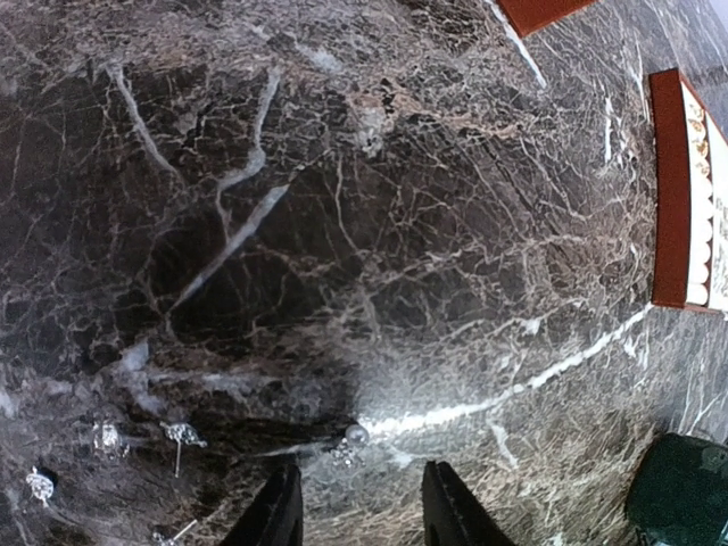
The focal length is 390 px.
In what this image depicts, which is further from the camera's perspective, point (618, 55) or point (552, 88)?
point (618, 55)

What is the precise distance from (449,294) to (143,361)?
0.306 ft

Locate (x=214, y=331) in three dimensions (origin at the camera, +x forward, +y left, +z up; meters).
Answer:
(0.096, 0.036, -0.015)

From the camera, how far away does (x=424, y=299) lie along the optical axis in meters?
0.120

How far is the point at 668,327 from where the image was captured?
0.206 metres

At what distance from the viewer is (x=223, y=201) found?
9.5cm

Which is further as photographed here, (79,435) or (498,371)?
(498,371)

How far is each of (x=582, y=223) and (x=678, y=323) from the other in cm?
15.8

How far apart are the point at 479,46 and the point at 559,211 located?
73 mm

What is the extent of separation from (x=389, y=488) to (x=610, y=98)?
0.214 meters

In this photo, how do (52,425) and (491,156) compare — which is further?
(491,156)

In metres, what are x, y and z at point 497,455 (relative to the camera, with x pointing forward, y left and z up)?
(0.141, -0.058, -0.074)

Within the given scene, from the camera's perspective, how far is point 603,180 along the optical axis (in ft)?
0.524

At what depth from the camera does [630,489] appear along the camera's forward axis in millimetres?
208

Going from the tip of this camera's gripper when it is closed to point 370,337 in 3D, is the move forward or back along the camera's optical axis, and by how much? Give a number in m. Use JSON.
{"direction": "forward", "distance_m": 0.021}

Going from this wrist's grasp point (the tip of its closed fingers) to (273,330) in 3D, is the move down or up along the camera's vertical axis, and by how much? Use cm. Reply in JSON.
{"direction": "up", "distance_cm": 3.9}

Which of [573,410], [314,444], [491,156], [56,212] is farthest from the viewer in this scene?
[573,410]

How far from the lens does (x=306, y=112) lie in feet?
0.334

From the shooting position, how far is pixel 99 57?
0.077 m

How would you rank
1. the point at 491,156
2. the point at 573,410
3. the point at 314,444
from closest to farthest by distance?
the point at 314,444, the point at 491,156, the point at 573,410

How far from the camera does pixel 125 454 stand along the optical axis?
0.284ft

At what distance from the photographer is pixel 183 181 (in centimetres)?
9.0

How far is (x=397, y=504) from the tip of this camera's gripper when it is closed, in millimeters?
43

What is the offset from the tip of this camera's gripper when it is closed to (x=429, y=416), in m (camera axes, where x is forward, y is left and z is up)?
(0.032, -0.023, 0.006)

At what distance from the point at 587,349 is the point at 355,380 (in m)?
0.120

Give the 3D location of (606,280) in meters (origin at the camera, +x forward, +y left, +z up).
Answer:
(0.164, -0.123, -0.003)

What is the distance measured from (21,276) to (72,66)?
0.186 ft
